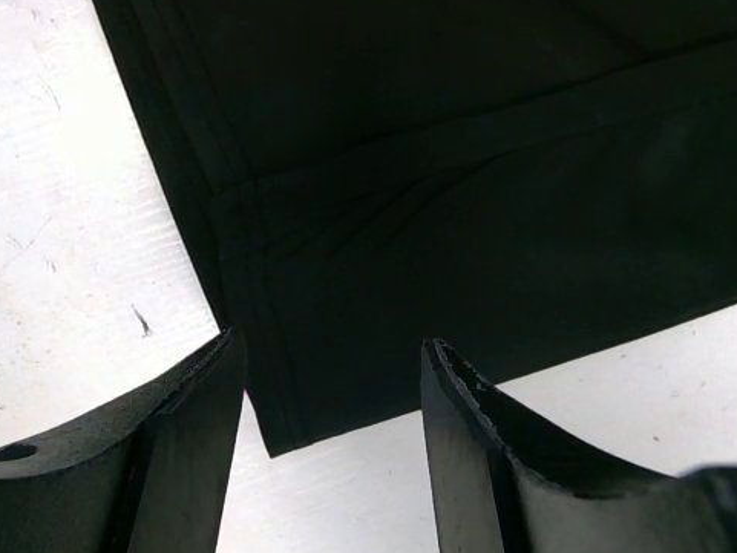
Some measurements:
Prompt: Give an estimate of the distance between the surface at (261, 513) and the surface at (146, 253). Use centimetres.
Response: 13.0 centimetres

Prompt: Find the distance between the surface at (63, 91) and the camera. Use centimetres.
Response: 20.9 centimetres

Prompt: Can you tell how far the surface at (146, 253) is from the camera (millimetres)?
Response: 230 millimetres

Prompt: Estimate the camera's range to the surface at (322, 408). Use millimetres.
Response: 256 millimetres

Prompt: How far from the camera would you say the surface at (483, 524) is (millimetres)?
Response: 79 millimetres

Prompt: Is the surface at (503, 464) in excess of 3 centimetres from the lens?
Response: yes

